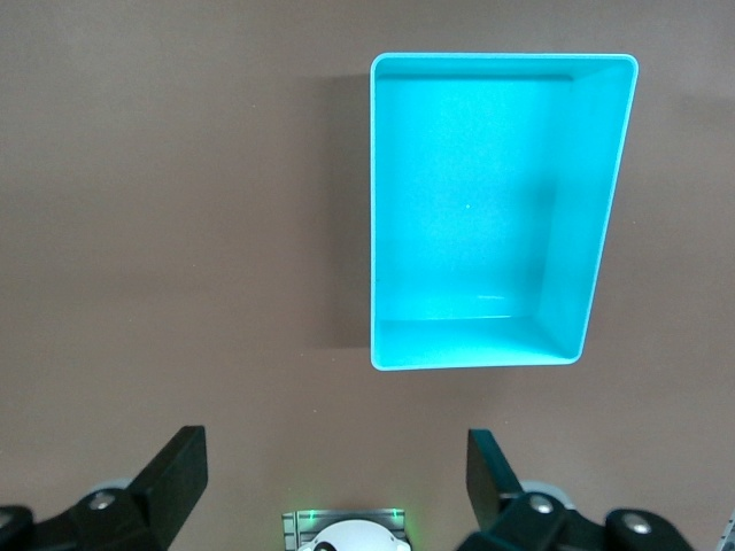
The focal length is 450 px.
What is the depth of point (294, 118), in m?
0.491
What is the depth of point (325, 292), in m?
0.567
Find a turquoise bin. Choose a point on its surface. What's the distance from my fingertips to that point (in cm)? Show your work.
Where the fingertips would meet: at (340, 439), depth ~ 16.4 cm
Turquoise bin: at (496, 154), depth ~ 51.7 cm
Forward = object depth - fingertip depth = 51.7 - 16.4 = 35.3 cm
Right of the fingertips ~ 15.8 cm
Down from the fingertips ~ -20.3 cm
Total distance = sqrt(forward**2 + right**2 + down**2) = sqrt(35.3**2 + 15.8**2 + (-20.3)**2) = 43.7 cm
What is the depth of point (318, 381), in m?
0.615
